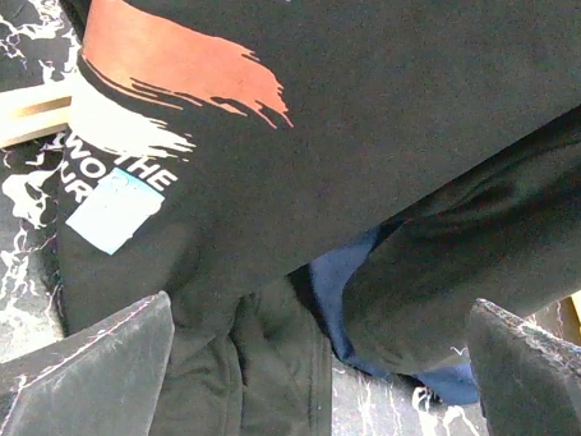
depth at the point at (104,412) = 10.4 cm
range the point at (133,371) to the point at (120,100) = 16.5 cm
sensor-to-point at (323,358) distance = 38.5 cm
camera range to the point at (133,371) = 12.0 cm
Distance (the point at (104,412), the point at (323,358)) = 29.6 cm
